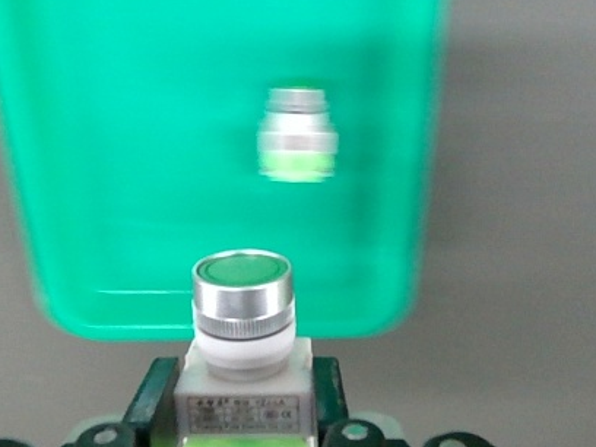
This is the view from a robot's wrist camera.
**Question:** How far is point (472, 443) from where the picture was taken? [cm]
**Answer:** 11.2

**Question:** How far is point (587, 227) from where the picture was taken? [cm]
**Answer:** 43.0

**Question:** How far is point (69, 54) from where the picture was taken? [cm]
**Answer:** 35.2

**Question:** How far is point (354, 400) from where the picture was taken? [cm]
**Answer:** 50.3

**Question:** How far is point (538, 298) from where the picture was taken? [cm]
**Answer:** 46.0

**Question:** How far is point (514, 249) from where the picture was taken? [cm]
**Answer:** 43.6

